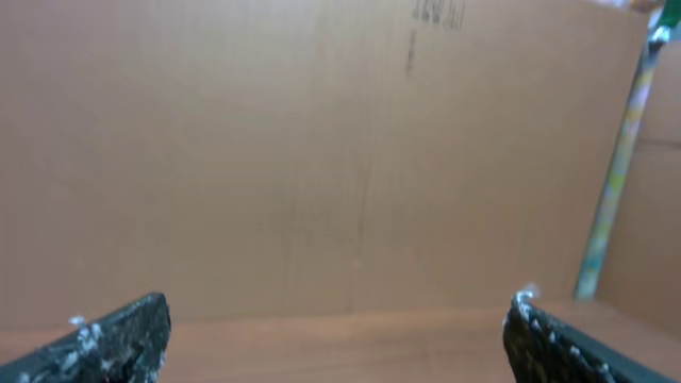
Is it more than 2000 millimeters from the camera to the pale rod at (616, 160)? No
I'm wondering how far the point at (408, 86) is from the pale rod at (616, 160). 669 millimeters
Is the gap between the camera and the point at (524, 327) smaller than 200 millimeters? Yes
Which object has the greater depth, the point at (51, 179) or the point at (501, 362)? The point at (501, 362)
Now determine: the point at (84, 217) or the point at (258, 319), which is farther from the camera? The point at (258, 319)
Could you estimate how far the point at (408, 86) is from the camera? 690 millimeters
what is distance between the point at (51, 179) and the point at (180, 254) 223 millimeters
